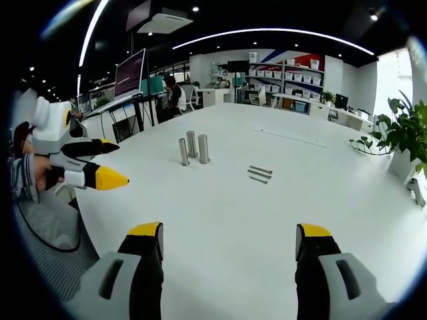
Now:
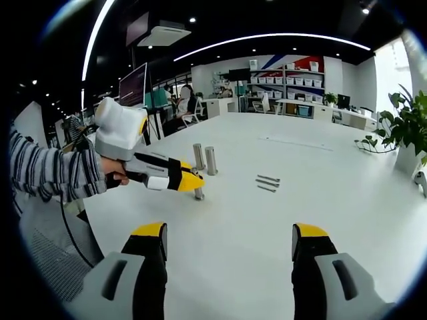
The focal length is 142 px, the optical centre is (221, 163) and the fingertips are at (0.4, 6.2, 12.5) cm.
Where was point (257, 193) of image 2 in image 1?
[249, 184]
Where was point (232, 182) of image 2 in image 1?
[224, 171]
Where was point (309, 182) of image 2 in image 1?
[302, 177]
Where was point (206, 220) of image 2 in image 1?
[197, 209]
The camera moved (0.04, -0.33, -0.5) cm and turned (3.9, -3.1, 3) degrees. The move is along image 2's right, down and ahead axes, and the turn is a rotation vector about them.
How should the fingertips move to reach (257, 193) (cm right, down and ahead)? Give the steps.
Match in image 1: (249, 184)
Lens distortion: small
Without the rotation = (249, 184) rotated by (-3.9, 3.1, -3) degrees = (259, 193)
Shift in x = 259 − 257 = 2 px, too small to triangulate
Depth ≈ 25.8 cm
Right of the camera ≈ 6.7 cm
Down from the camera ≈ 5.7 cm
From the fingertips = (right, down, depth) − fingertips = (6.7, 5.7, 25.8) − (0.4, 6.2, 12.5) = (6.3, -0.5, 13.3) cm
Between the fingers? no
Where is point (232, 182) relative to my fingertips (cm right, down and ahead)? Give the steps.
Match in image 1: (224, 171)
Lens distortion: small
Without the rotation = (224, 171) rotated by (-3.9, 3.1, -3) degrees = (232, 180)
Shift in y = 180 − 182 = -2 px, too small to triangulate
Depth ≈ 29.7 cm
Right of the camera ≈ 2.2 cm
Down from the camera ≈ 4.1 cm
From the fingertips = (right, down, depth) − fingertips = (2.2, 4.1, 29.7) − (0.4, 6.2, 12.5) = (1.8, -2.1, 17.2) cm
Between the fingers? no
